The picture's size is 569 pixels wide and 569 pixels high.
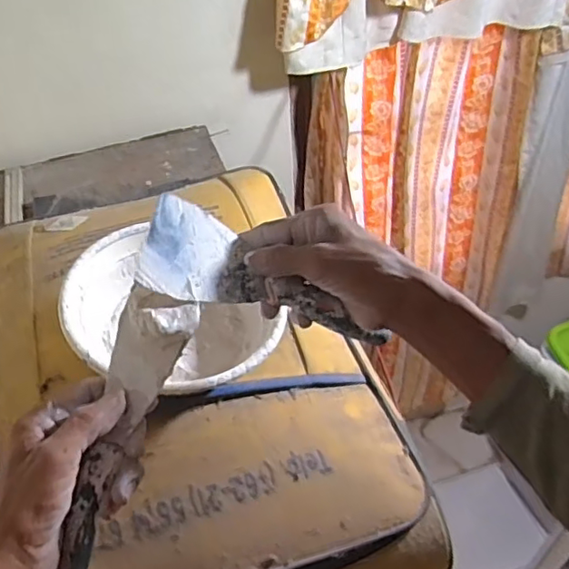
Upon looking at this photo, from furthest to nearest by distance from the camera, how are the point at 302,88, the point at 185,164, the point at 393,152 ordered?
the point at 393,152, the point at 302,88, the point at 185,164

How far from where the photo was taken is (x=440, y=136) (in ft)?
5.704

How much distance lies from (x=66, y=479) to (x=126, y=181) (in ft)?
3.267

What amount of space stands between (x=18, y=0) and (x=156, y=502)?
1061 mm

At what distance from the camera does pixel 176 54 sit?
1.331 m

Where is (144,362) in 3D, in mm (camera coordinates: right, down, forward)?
(-92, 51, 388)

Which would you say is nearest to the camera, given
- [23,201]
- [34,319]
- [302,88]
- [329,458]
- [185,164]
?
[329,458]

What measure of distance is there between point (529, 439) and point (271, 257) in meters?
0.208

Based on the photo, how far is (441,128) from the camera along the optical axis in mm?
1722

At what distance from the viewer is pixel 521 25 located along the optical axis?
1.459m

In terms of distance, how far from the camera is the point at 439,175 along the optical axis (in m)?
1.836

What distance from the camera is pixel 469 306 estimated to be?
39.7cm

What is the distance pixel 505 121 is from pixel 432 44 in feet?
1.100

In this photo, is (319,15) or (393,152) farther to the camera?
(393,152)

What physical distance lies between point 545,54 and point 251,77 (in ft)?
2.526

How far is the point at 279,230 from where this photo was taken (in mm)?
445

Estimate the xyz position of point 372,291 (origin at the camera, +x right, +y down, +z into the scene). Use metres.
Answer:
(0.059, 0.005, 0.410)

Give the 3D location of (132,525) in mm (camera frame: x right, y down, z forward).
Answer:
(-131, 205, 507)

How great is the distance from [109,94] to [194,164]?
25.3 centimetres

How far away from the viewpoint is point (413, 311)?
1.336ft

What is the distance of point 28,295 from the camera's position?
64.7 cm

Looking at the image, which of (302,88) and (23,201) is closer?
(23,201)

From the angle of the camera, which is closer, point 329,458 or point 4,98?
point 329,458
